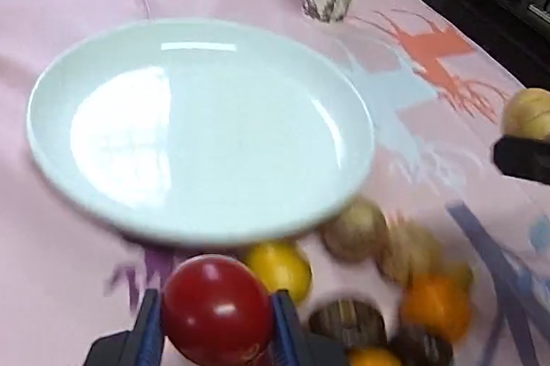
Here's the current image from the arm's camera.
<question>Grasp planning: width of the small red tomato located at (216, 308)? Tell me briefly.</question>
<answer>Something like 1.2 in.</answer>
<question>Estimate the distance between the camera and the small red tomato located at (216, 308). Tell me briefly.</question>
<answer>Approximately 4.3 in.</answer>
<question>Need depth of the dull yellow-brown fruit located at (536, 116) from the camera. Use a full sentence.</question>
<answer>The camera is 5.9 in from the dull yellow-brown fruit located at (536, 116).</answer>
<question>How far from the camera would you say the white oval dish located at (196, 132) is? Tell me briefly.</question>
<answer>Around 13.1 in.</answer>
